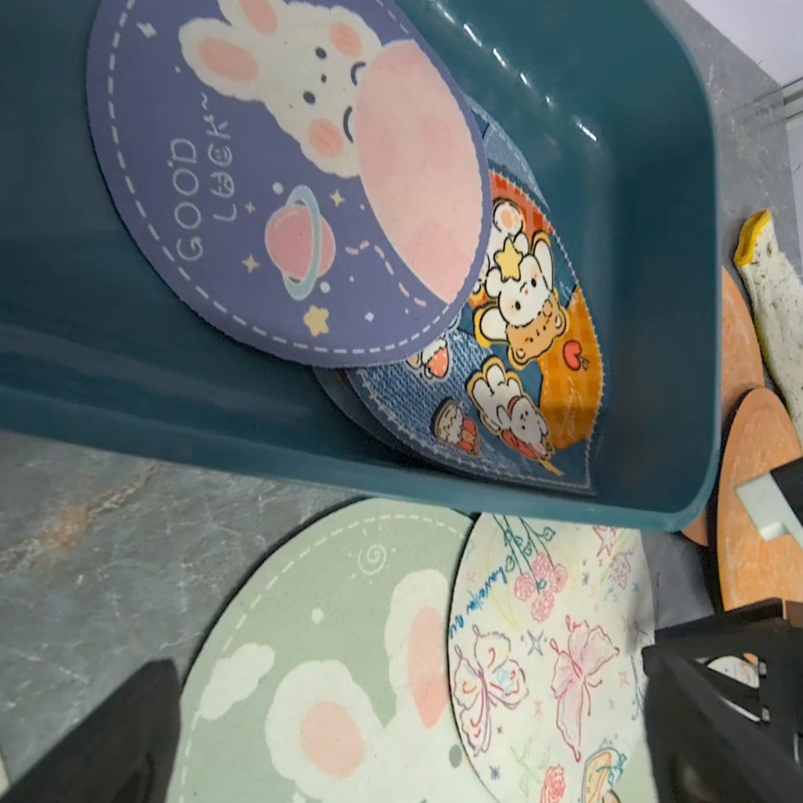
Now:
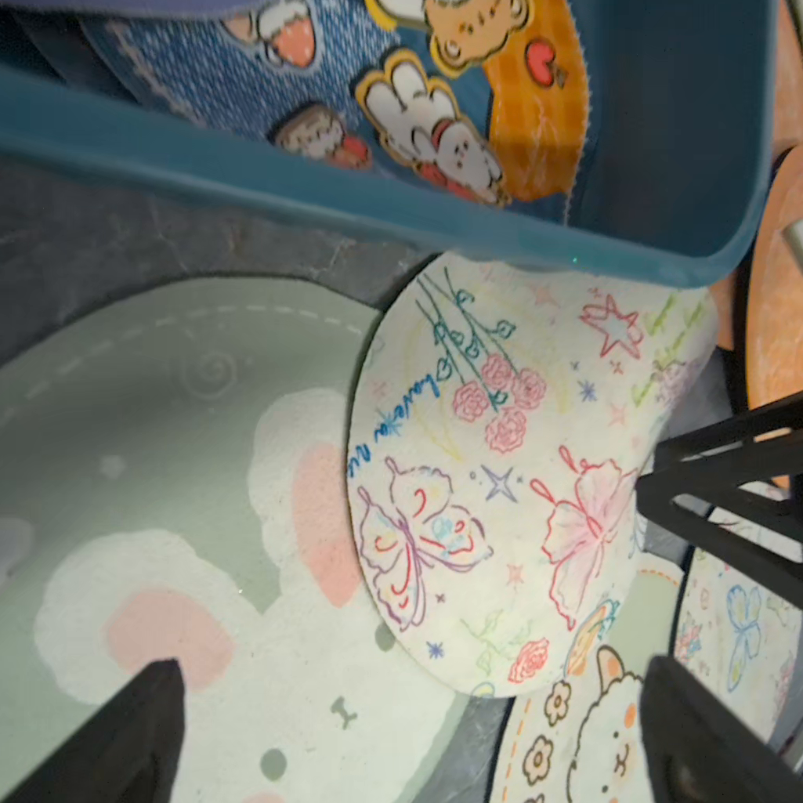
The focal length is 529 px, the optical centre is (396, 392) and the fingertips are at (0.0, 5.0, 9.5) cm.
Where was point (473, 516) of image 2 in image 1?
[520, 667]
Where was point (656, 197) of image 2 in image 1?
[648, 451]
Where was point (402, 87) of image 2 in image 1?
[491, 380]
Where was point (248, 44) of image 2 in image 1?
[416, 368]
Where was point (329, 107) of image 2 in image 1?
[455, 400]
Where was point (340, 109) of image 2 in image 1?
[460, 400]
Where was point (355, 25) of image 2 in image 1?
[469, 348]
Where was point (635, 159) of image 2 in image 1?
[633, 422]
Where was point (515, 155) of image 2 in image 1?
[555, 415]
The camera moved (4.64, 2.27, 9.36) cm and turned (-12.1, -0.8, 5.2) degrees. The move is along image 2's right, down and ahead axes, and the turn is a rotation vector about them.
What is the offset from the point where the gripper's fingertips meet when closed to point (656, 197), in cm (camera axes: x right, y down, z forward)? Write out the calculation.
In image 1: (648, 451)
Lens distortion: small, but non-square pixels can throw off triangulation
Estimated depth: about 18.6 cm
Right of the camera: about 9.2 cm
Down from the camera: about -6.4 cm
From the fingertips = (right, down, depth) - fingertips = (9.2, -6.4, 18.6) - (0.0, 5.0, 9.5) = (9.2, -11.4, 9.1) cm
Is that point where the fingertips would close? no
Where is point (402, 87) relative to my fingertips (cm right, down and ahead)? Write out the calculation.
In image 1: (491, 380)
Lens distortion: small, but non-square pixels can throw off triangulation
Estimated depth: about 16.2 cm
Right of the camera: about 0.2 cm
Down from the camera: about -8.8 cm
From the fingertips = (right, down, depth) - fingertips = (0.2, -8.8, 16.2) - (0.0, 5.0, 9.5) = (0.2, -13.8, 6.7) cm
Is that point where the fingertips would close? no
